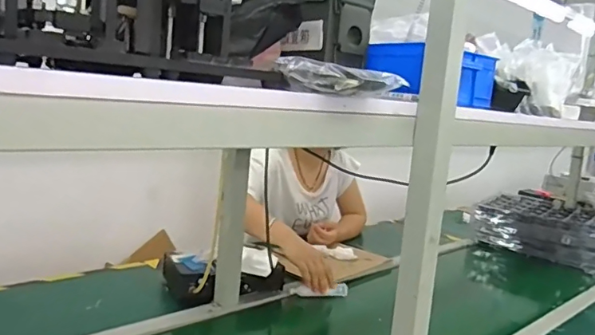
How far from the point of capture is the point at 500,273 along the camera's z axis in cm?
176.0

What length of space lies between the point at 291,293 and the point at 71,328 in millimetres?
451

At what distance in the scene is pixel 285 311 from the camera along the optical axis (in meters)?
1.14

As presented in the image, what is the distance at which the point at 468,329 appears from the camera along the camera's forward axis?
1.81 m

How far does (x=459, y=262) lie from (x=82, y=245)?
57.57 inches

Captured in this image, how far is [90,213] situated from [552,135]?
5.471 feet

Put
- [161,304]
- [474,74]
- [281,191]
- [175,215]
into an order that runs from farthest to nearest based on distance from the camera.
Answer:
[175,215], [281,191], [161,304], [474,74]

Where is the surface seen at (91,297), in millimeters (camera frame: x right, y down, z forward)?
(-426, 269, 1052)

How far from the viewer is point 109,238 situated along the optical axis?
2104 mm

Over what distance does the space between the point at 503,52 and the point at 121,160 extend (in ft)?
4.92

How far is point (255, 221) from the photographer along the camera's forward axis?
104.0 cm

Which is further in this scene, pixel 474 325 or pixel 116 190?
pixel 116 190

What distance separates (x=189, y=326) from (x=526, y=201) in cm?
137.1

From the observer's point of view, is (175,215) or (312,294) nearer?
(312,294)

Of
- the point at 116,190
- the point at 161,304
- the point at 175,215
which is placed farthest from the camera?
the point at 175,215

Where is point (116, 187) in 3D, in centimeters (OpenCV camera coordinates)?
(-72.4, 7.8, 202.5)

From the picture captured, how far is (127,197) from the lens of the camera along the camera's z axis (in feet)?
6.82

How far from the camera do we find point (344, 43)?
735 mm

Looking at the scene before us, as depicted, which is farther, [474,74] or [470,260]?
[470,260]

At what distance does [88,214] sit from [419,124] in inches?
65.26

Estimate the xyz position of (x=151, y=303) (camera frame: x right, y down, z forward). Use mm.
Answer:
(-314, 293, 1095)

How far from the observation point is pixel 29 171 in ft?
5.62

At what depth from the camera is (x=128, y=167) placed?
202.4 cm
